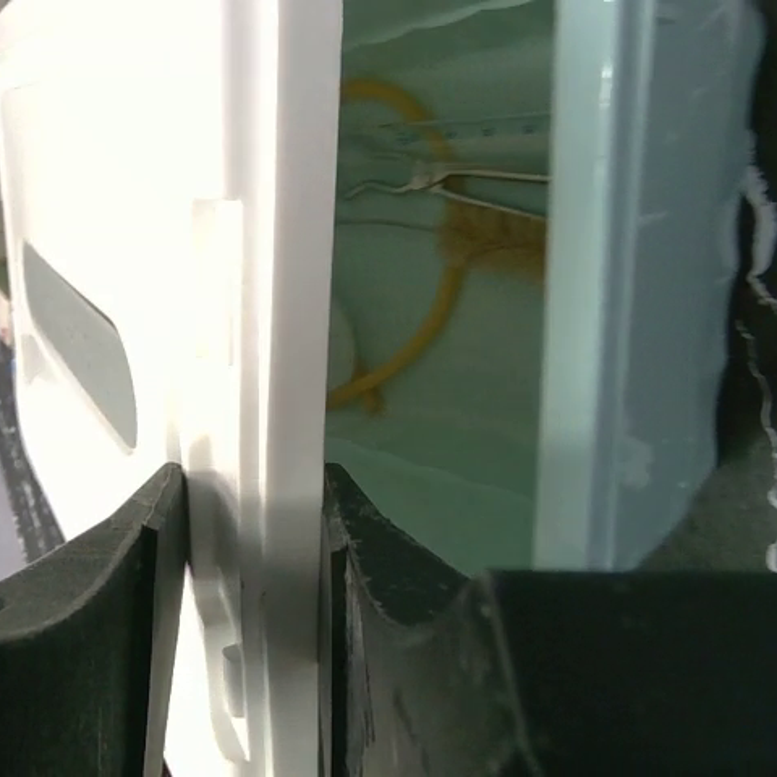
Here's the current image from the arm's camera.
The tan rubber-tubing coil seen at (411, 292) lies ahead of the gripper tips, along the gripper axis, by 17.6 cm.
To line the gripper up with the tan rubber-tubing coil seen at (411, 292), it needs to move 7.1 cm right.
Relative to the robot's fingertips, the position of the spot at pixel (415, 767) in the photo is lower.
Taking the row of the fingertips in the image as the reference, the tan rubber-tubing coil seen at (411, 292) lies above it.
